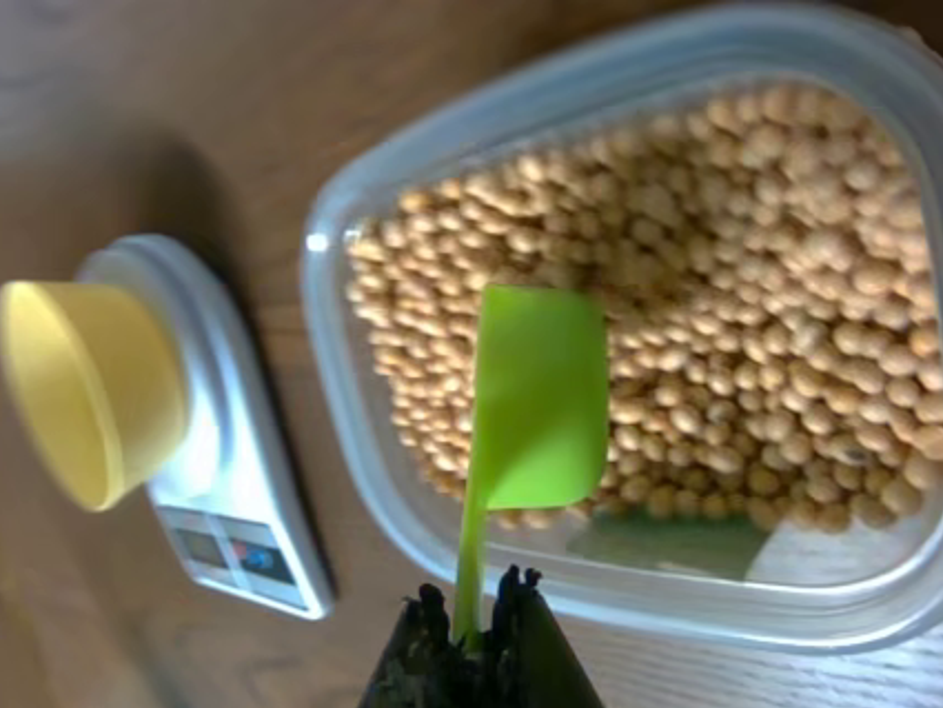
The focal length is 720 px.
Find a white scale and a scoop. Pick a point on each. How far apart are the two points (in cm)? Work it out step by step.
White scale: at (225, 487), depth ≈ 39.4 cm
Scoop: at (540, 362), depth ≈ 12.0 cm
Difference across the image ≈ 14.9 cm
Depth difference = 39.4 − 12.0 = 27.4 cm
Total distance = √(difference across the image² + depth difference²) = √(14.9² + 27.4²) = 31.2 cm
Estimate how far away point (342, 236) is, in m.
0.191
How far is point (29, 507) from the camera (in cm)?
80.5
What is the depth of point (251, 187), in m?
0.333
